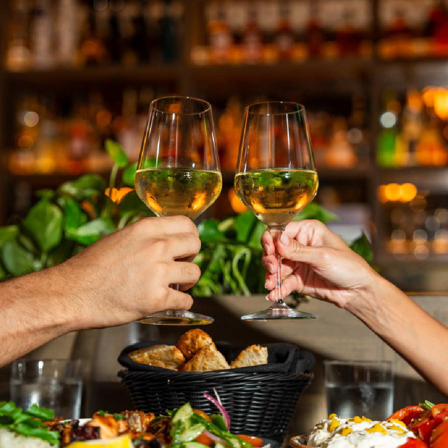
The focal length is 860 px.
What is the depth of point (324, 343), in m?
1.086
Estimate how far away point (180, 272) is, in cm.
77.8
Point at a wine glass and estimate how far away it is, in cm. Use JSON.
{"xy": [178, 171], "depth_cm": 86.0}
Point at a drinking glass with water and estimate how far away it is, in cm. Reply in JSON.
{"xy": [48, 385], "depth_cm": 96.1}
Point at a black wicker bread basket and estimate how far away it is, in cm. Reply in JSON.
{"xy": [234, 387], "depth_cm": 86.0}
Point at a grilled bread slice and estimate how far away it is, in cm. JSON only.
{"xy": [160, 356], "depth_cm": 92.4}
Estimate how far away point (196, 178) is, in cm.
86.2
